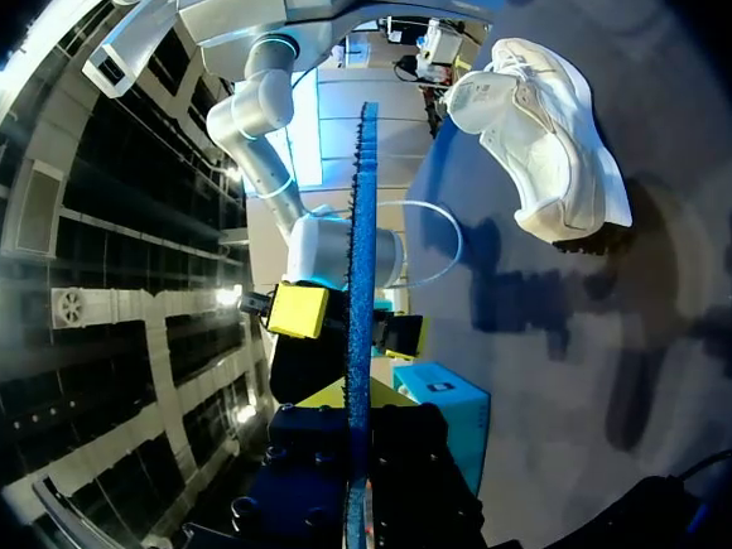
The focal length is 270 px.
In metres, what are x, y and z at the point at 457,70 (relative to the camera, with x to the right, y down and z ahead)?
(0.797, -1.755, 1.696)

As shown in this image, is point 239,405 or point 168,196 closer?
point 168,196

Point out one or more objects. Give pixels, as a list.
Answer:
- insole [360,246]

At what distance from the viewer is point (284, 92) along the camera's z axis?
0.44 metres

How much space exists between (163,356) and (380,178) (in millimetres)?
4919

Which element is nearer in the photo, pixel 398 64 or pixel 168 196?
pixel 398 64

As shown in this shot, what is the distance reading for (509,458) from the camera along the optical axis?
33.7cm

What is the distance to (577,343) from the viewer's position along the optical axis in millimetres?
235

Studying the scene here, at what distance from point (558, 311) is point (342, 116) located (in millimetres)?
2602

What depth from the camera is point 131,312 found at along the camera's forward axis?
126.89 inches

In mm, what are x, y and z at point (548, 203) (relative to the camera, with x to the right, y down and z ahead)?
(141, -55, 166)

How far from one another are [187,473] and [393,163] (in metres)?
6.81

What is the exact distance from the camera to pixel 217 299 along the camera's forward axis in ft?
18.55

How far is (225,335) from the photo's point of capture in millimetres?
5836

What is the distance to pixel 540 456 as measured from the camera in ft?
0.85

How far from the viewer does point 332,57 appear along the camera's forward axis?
7.247ft

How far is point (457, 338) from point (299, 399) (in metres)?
0.51

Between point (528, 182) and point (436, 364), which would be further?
point (436, 364)
